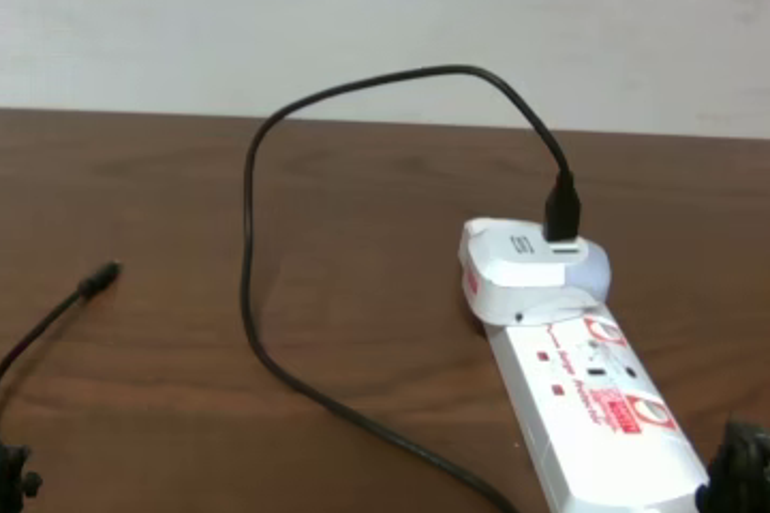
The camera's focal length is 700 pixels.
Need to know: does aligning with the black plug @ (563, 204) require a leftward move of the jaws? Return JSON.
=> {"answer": false}
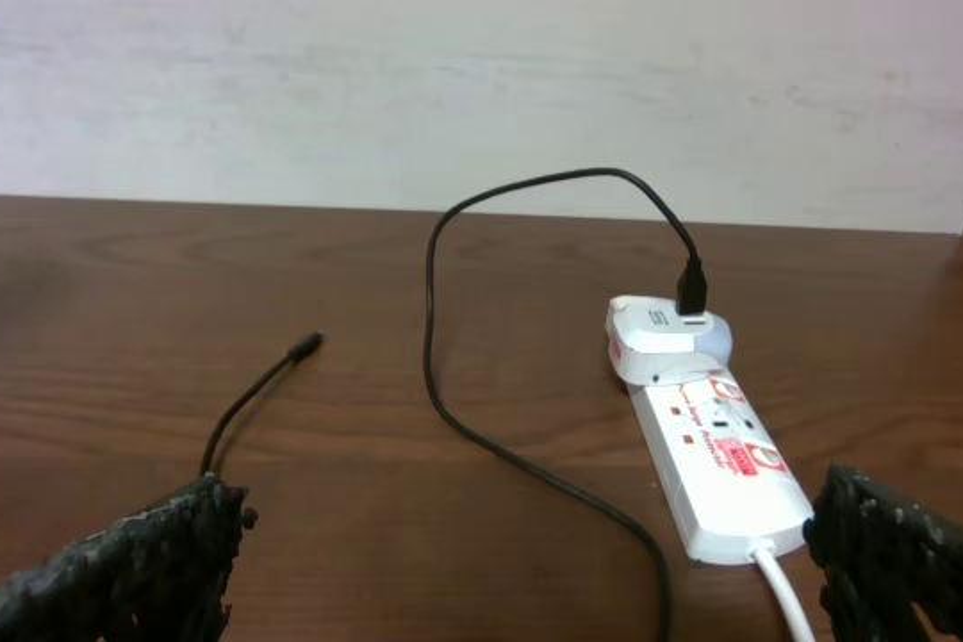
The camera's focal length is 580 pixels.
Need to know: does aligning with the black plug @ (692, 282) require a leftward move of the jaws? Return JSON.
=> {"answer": false}
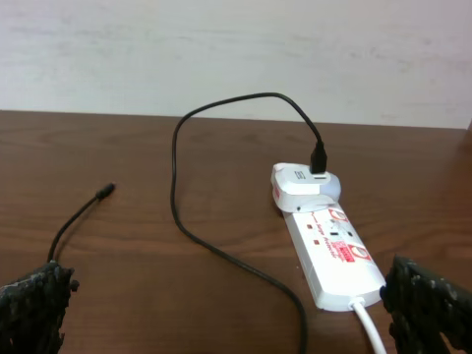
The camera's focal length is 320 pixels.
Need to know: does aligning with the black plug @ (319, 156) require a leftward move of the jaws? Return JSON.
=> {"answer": false}
